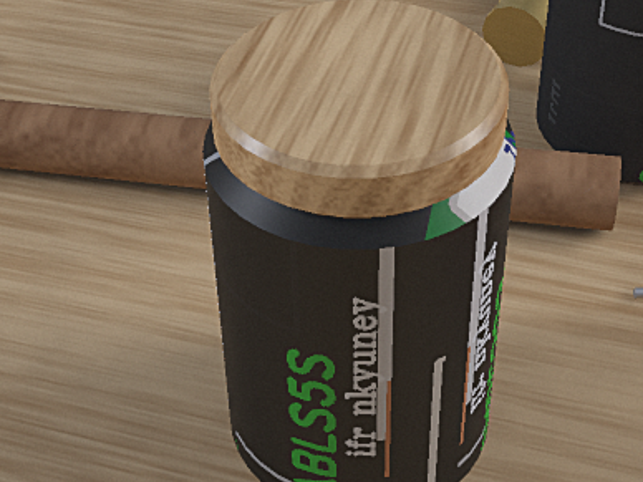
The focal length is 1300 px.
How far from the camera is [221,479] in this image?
37.4 centimetres

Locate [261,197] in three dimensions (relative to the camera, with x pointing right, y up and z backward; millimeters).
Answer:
(-14, 10, -295)

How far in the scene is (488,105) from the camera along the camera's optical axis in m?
0.293

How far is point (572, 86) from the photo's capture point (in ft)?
1.466

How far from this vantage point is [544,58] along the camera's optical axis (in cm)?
46.4

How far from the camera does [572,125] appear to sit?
1.496 feet

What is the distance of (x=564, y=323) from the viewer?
0.417 metres

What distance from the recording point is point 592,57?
43.3 cm

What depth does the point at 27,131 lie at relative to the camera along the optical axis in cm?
45.9

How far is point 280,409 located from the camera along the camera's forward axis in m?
0.335

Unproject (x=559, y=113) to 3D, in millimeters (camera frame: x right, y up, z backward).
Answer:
(83, 45, -460)
